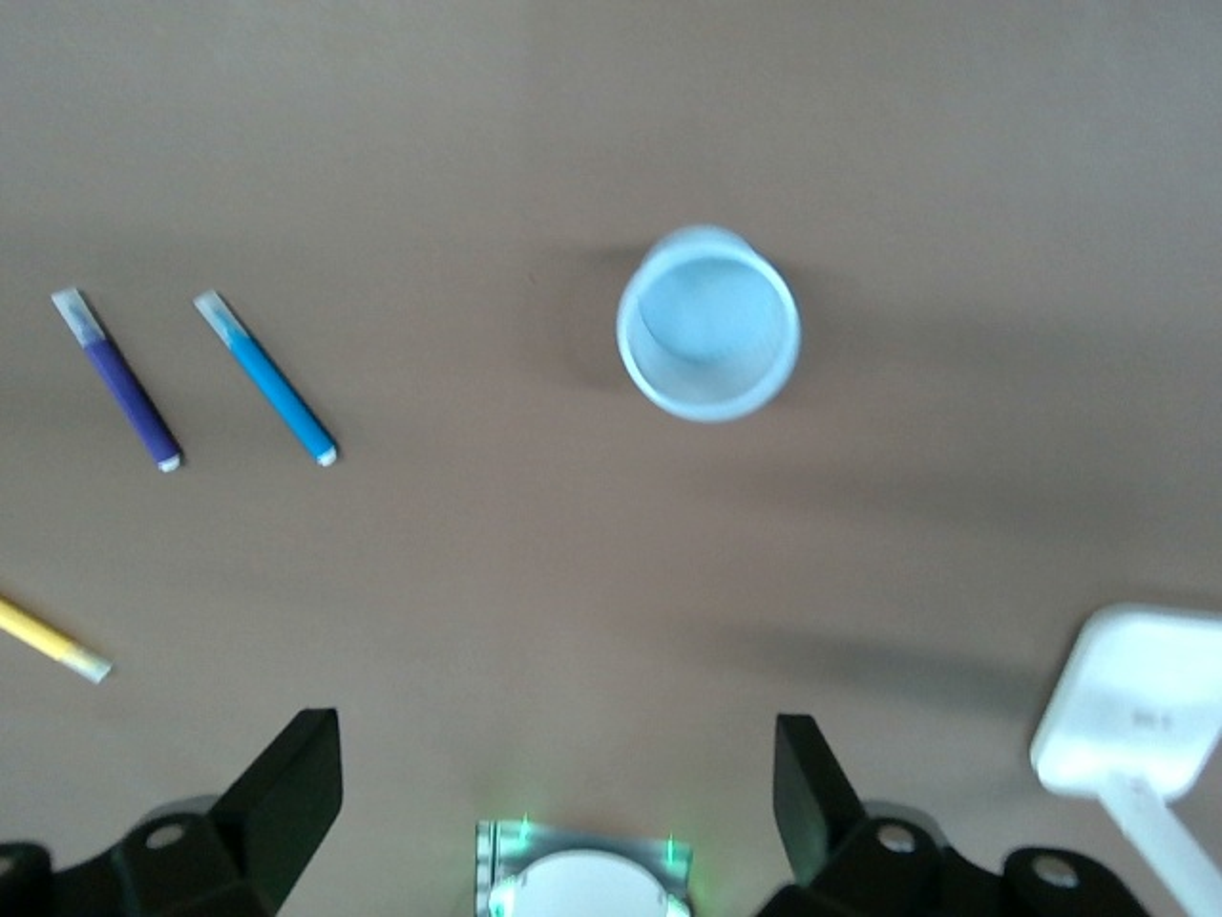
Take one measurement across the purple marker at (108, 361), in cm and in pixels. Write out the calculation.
Actual size ≈ 13.4 cm
Endpoints: (63, 290), (176, 467)
Size in pixels = √((176 − 63)² + (467 − 290)²) = 210 px
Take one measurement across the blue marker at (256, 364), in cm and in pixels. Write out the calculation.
Actual size ≈ 13.6 cm
Endpoints: (202, 295), (333, 462)
Size in pixels = √((333 − 202)² + (462 − 295)²) = 212 px
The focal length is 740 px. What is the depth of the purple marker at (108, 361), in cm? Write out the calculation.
Distance = focal length × actual size / size in pixels = 740 × 13.4 / 210 = 47.2 cm
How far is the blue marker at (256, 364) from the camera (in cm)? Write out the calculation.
Distance = focal length × actual size / size in pixels = 740 × 13.6 / 212 = 47.5 cm
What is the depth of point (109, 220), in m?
0.466
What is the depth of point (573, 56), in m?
0.411
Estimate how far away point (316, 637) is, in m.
0.590
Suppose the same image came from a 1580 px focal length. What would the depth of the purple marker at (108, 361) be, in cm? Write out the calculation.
Distance = focal length × actual size / size in pixels = 1580 × 13.4 / 210 = 100.8 cm
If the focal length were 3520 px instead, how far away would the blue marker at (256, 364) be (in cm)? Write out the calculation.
Distance = focal length × actual size / size in pixels = 3520 × 13.6 / 212 = 225.8 cm
